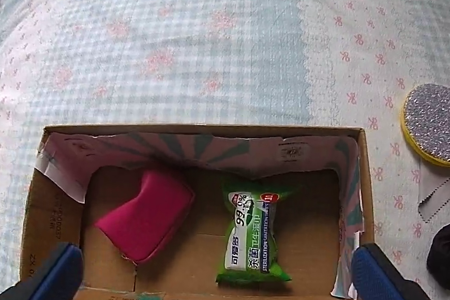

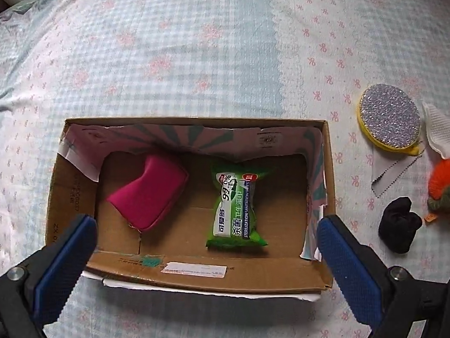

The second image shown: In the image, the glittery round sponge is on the right.
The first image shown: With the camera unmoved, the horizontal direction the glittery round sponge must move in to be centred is left.
